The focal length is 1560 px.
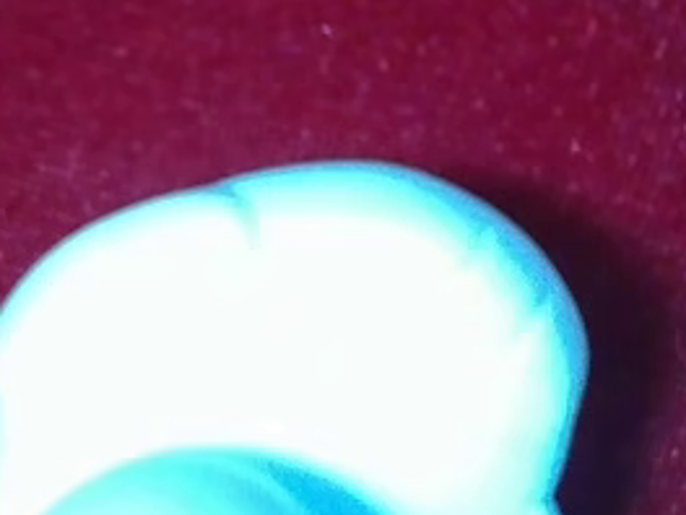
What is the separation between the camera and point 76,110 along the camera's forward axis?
128 millimetres

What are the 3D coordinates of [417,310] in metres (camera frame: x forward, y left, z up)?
(0.107, -0.005, -0.004)

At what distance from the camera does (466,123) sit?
0.424ft

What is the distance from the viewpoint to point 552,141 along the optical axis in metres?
0.13

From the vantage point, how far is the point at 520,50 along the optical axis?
12.8cm

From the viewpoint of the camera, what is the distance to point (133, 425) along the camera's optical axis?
0.358ft

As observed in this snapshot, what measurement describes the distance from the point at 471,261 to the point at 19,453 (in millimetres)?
35

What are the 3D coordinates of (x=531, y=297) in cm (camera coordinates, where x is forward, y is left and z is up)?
(10.8, -1.3, -0.3)

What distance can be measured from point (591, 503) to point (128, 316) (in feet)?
0.16

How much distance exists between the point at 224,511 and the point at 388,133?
4.1 centimetres

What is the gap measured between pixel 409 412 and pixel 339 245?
0.041 ft

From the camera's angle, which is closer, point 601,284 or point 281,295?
point 281,295

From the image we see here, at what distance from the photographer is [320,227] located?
0.11 m

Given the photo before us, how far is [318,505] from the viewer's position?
0.360 feet

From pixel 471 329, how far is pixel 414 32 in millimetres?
31

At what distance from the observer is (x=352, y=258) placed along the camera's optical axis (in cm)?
10.7

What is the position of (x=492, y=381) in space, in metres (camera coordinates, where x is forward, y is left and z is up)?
(0.108, -0.010, -0.008)

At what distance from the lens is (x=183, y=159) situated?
12.9 cm
